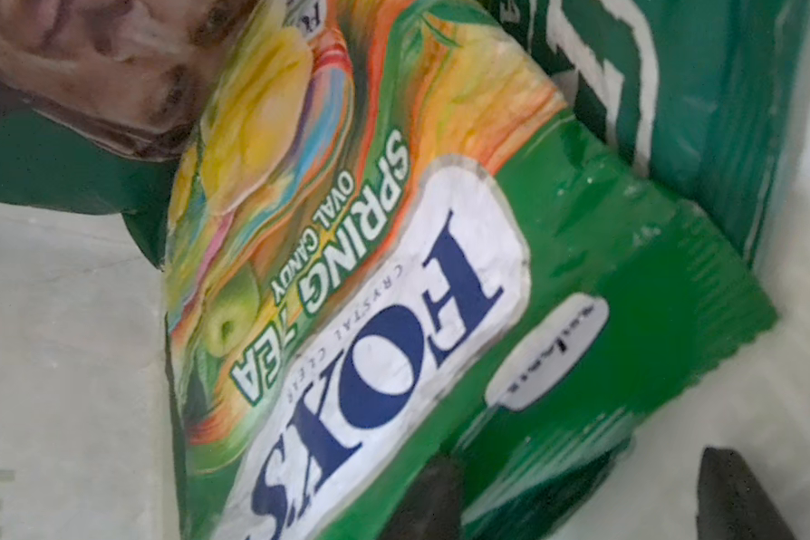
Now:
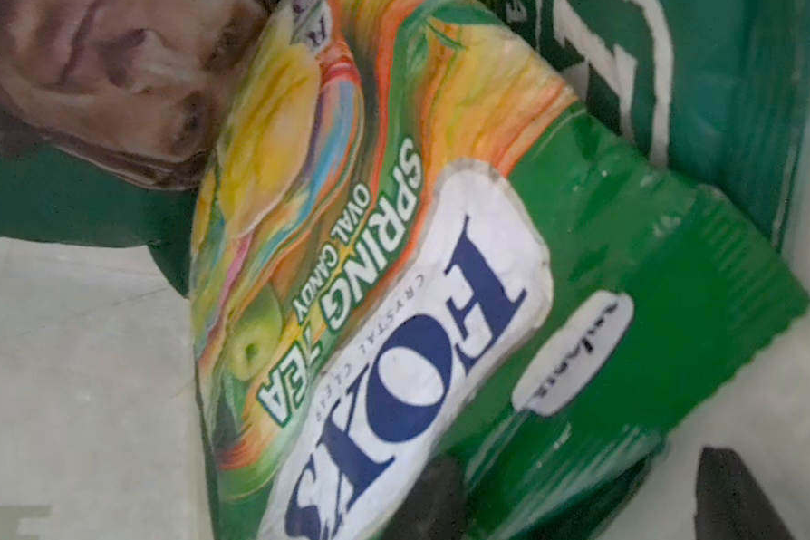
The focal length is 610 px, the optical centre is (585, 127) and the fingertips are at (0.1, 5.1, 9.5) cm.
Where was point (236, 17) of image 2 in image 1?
out of view
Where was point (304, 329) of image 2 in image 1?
[281, 310]
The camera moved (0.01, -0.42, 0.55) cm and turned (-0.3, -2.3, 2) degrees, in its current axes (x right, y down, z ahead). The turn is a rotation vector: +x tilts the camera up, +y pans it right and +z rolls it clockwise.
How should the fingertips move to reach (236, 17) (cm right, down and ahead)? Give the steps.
Same point in image 1: out of view, so can't triangulate
Estimated depth ≈ 15.9 cm
Right of the camera ≈ -9.1 cm
Down from the camera ≈ -2.7 cm
From the fingertips = (right, down, depth) - fingertips = (-9.1, -2.7, 15.9) - (0.1, 5.1, 9.5) = (-9.2, -7.8, 6.4) cm
Would the fingertips close on that exact spot? no
